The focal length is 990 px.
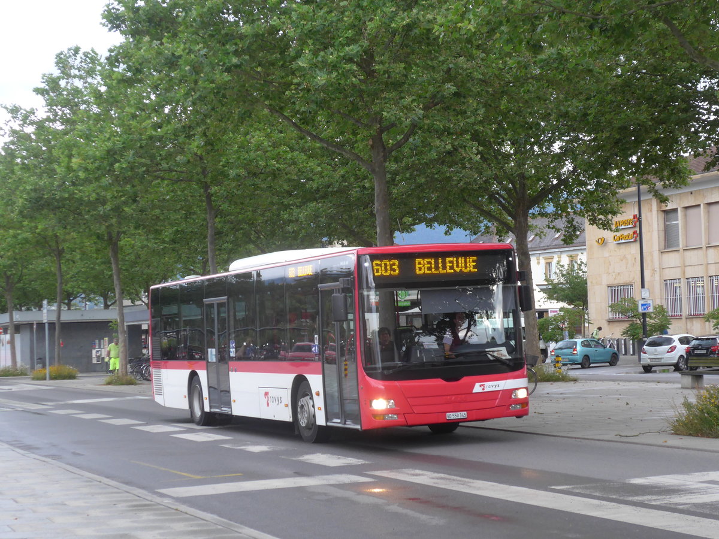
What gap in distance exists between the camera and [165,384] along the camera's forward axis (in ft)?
73.3

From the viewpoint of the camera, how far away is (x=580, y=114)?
18703mm

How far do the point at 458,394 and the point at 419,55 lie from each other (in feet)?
31.3

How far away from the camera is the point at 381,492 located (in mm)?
9906

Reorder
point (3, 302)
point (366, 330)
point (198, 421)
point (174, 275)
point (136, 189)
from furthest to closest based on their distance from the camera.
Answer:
point (3, 302), point (174, 275), point (136, 189), point (198, 421), point (366, 330)

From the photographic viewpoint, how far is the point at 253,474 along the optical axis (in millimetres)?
11836

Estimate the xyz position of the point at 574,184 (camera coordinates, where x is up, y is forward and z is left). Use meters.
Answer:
(2.47, 28.61, -6.22)

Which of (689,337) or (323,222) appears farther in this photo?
(689,337)

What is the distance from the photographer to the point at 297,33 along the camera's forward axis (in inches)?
784

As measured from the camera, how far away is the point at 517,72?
2095cm

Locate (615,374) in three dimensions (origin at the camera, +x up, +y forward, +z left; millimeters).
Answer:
(-4188, 39656, -10236)

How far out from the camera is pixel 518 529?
765 cm

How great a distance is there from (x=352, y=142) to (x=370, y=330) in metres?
16.3

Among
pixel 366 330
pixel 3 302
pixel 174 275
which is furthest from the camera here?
pixel 3 302

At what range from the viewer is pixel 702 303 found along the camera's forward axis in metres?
53.8

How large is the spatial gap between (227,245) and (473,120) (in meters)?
16.6

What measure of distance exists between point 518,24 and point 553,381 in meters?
18.9

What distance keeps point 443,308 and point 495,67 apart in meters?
10.1

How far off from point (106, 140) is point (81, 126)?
477cm

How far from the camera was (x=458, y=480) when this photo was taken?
34.7 feet

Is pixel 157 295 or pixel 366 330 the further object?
pixel 157 295

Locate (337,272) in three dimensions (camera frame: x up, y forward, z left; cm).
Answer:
(-5, 1454, 33)

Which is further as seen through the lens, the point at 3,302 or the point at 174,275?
the point at 3,302
